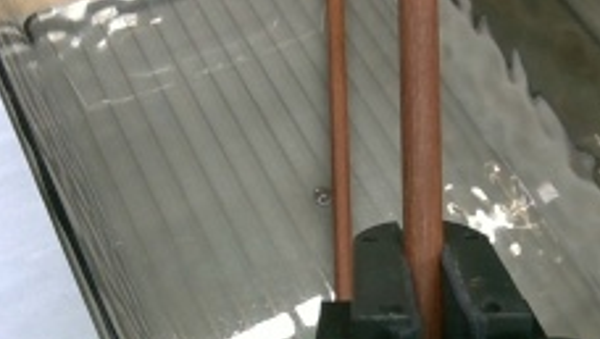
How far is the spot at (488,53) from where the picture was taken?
~21.3 cm.

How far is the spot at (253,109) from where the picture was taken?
~23.6 cm.

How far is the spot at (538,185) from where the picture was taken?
~21.0 cm.

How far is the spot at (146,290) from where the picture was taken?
~19.8 cm.

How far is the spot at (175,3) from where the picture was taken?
~26.2 cm.

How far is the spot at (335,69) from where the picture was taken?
~23.8 cm.

